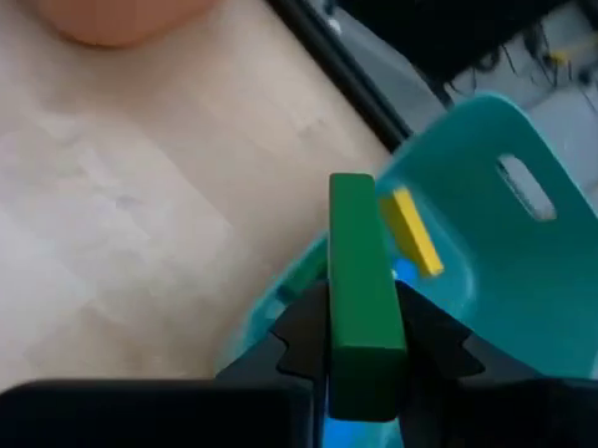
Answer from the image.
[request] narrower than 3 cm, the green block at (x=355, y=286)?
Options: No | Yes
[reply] Yes
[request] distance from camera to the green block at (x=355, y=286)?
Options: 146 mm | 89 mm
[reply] 89 mm
